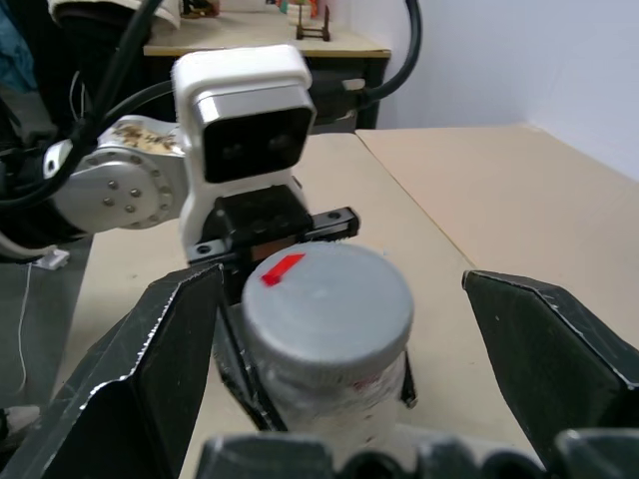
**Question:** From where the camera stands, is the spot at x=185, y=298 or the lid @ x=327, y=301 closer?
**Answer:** the spot at x=185, y=298

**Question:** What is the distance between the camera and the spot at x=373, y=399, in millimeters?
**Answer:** 110 millimeters

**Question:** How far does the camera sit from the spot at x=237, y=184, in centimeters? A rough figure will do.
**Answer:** 17 centimeters

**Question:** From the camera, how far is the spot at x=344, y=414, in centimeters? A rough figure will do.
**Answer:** 11 centimeters

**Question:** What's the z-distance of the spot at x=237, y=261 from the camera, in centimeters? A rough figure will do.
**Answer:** 16 centimeters

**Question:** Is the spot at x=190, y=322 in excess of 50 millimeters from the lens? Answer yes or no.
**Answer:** yes

